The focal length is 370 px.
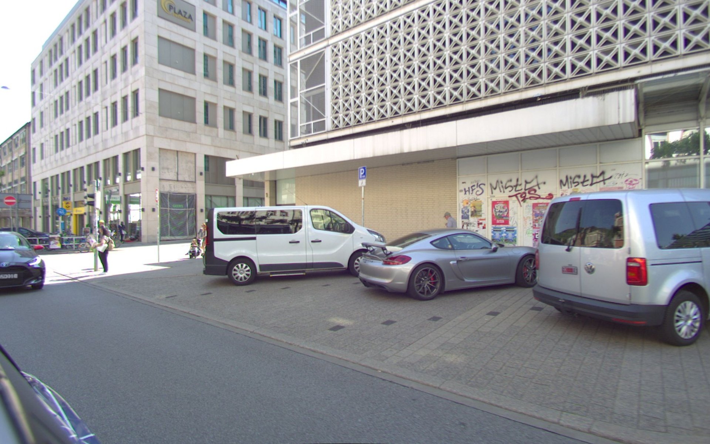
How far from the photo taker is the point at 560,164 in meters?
11.8

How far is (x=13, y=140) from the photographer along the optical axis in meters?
63.0

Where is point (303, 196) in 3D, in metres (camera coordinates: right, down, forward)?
(-2.39, -1.24, 19.32)

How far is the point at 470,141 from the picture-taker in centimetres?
1098

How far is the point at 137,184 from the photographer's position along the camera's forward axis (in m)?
31.5

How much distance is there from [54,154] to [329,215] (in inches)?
2072

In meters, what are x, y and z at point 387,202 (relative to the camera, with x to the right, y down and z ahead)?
(1.65, -0.76, 16.01)

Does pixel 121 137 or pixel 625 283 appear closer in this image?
pixel 625 283

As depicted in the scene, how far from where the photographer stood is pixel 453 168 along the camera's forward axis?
14.1m

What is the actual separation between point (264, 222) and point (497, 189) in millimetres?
8385

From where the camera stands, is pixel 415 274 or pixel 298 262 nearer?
pixel 415 274

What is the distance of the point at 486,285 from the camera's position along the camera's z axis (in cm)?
728

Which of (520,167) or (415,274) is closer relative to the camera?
(415,274)

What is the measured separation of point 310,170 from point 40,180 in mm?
53887

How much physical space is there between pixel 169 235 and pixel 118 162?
8779 millimetres

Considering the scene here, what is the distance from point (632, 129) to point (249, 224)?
11016 mm

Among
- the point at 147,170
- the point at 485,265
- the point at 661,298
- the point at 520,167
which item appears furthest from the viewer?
the point at 147,170

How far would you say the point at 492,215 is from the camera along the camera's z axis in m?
13.2

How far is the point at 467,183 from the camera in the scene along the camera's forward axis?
13.8 m

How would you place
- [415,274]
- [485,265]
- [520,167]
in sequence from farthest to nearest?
[520,167]
[485,265]
[415,274]

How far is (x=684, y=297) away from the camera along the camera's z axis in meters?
4.02

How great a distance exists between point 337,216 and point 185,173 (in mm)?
28018

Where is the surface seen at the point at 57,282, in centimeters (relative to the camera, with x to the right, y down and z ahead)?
(-881, 181, 1111)
